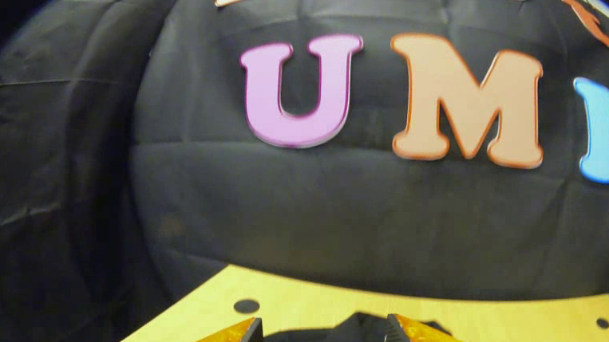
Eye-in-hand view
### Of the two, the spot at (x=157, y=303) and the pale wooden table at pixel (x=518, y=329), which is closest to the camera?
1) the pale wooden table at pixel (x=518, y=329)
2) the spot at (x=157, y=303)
1

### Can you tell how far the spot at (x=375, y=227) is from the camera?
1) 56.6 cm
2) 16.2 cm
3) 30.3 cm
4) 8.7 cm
1

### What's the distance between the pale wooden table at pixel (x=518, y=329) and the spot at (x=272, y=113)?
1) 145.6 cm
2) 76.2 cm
2

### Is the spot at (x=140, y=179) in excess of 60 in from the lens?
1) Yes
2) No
2

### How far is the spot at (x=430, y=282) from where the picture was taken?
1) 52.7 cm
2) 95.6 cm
1

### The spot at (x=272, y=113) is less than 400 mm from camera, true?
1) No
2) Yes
1

